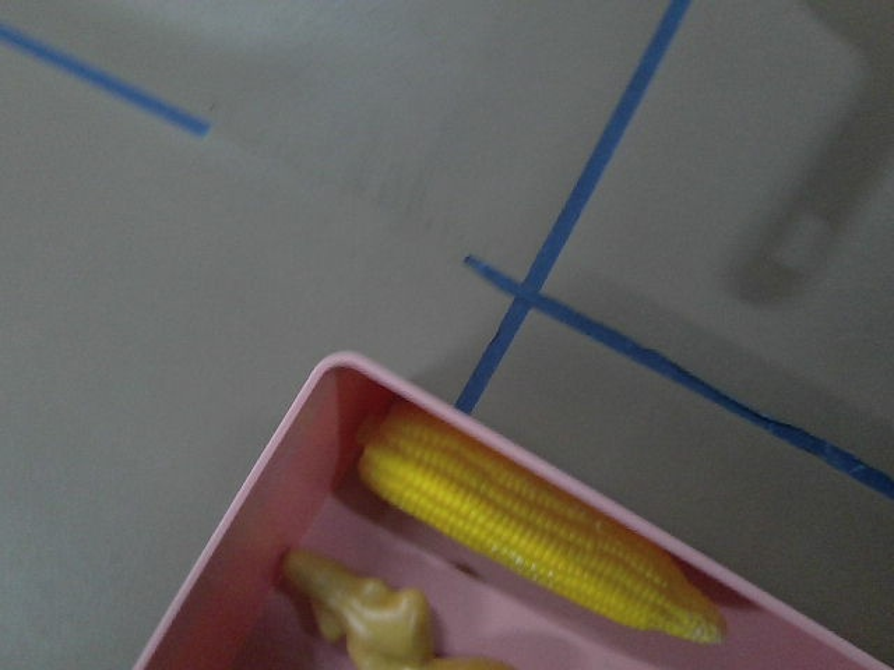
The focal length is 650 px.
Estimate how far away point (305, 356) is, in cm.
35.8
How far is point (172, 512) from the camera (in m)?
0.363
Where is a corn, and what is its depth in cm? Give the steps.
Position in the image: (538, 524)
Edges: (364, 434), (723, 633)
Size in the image = √((723 - 364)² + (633 - 434)²) = 410 px
True size ≈ 18.5 cm
Distance from the camera = focal length · true size / size in the image = 650 · 18.5 / 410 = 29.3 cm
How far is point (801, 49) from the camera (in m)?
0.331
